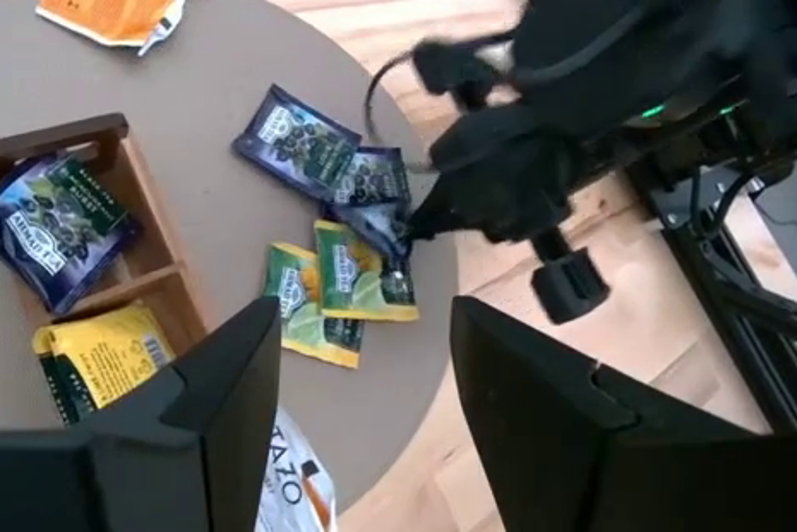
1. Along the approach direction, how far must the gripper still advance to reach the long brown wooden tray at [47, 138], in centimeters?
Roughly 16.3 centimeters.
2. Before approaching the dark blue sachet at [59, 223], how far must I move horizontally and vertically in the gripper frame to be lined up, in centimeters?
To line the gripper up with the dark blue sachet at [59, 223] in its own frame, it should move 13.1 centimeters left and 3.0 centimeters down.
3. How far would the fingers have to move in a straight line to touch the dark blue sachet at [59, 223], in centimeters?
About 19.8 centimeters from the dark blue sachet at [59, 223].
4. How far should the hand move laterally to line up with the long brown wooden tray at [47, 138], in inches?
5.5 inches left, more or less.
